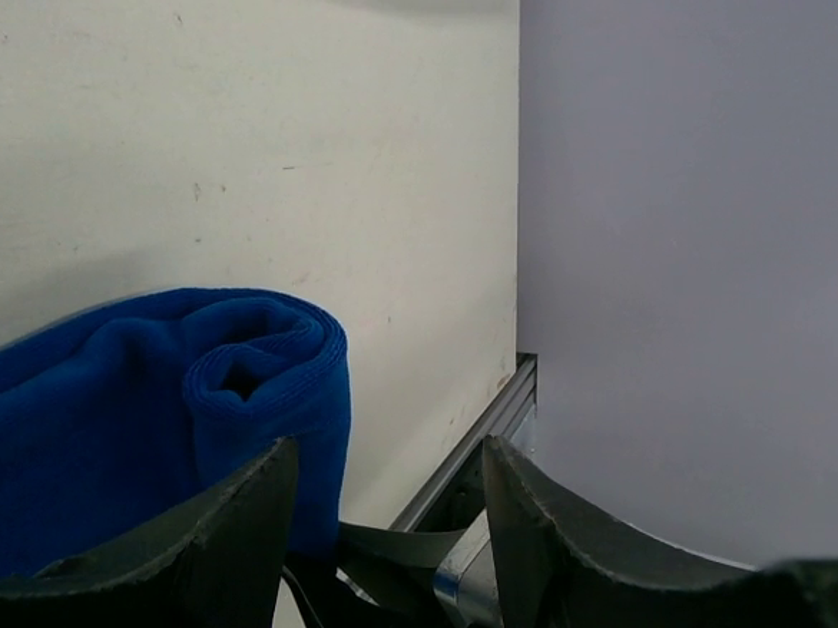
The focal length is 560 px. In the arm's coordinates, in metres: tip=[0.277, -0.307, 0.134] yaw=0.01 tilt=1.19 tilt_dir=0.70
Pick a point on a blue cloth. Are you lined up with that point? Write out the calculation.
Blue cloth: at (105, 419)
Going straight down, the gripper lands at: (93, 380)
Gap right in the image ~ -0.018 m, ignoring height (the point only appears right of the landing spot because of the viewpoint)
Gap up in the image ~ -0.005 m
Image right, in the arm's axes = (cos(yaw), sin(yaw)) = (cos(0.01), sin(0.01)) = (1.000, 0.010)
Image up, in the arm's axes = (-sin(yaw), cos(yaw)) = (-0.010, 1.000)
Move = gap right * image right + gap up * image up = -0.018 * (1.000, 0.010) + (-0.005) * (-0.010, 1.000) = (-0.018, -0.005) m
Target = tip + move = (0.277, -0.307) + (-0.018, -0.005) = (0.259, -0.312) m
Distance to move = sqrt((-0.018)**2 + (-0.005)**2) = 0.019 m
Lined up (within 0.02 m)? 0.019 < 0.02, so yes
